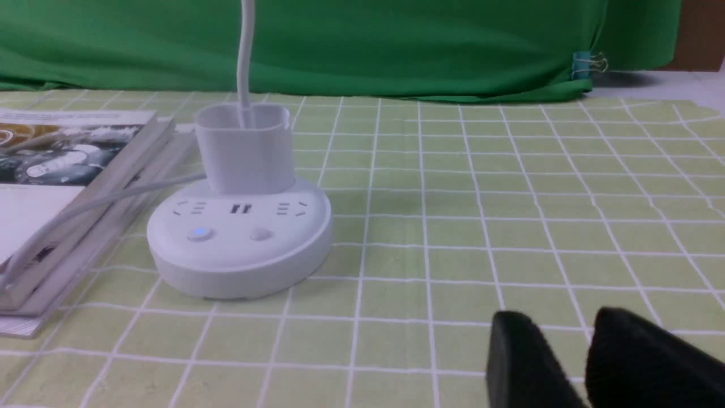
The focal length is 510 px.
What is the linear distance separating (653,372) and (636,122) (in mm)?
584

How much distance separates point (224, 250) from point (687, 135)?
20.47 inches

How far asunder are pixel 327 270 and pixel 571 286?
17.4 cm

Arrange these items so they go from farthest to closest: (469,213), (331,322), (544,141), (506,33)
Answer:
(506,33) > (544,141) > (469,213) > (331,322)

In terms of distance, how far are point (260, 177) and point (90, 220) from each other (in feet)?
0.454

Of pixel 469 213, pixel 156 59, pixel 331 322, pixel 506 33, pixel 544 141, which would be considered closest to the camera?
pixel 331 322

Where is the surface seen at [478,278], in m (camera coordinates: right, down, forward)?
(0.084, 0.050, 0.370)

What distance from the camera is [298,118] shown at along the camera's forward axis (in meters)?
0.616

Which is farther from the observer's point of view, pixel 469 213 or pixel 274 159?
pixel 469 213

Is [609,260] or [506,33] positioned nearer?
[609,260]

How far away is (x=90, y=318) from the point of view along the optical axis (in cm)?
33.5

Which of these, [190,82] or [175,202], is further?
[190,82]

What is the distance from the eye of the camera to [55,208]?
14.97 inches

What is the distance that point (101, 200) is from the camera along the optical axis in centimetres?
41.1

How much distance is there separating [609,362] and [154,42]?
0.728 metres

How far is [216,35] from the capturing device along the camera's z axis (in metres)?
0.694

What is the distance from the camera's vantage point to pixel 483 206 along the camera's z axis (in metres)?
0.450

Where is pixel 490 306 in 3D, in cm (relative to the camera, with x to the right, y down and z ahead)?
(8.6, 6.6, 34.6)

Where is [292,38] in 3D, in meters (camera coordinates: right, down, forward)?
(-0.091, -0.223, 0.672)

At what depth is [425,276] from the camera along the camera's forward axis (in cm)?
37.1

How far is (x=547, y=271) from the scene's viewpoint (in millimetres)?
376

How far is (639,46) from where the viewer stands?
687 mm

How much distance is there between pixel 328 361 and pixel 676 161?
1.392ft
